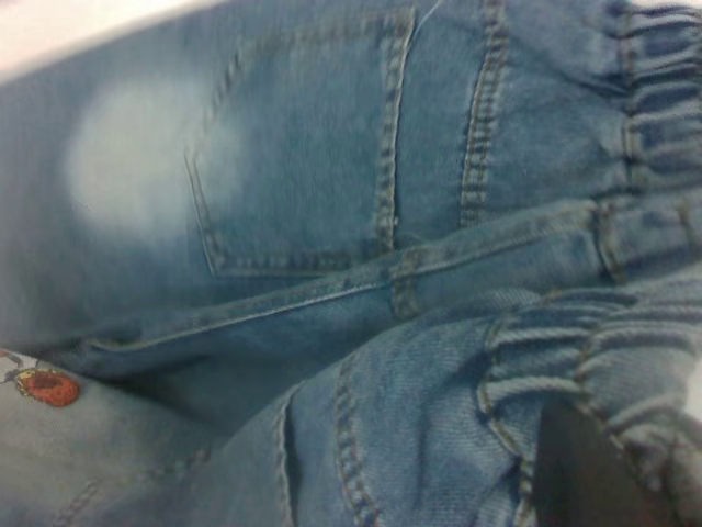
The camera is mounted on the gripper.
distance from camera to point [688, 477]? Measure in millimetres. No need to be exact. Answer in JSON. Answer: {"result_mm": 97}
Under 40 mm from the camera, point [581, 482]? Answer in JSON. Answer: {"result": false}
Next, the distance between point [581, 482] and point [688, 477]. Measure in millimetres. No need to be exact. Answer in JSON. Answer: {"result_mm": 16}
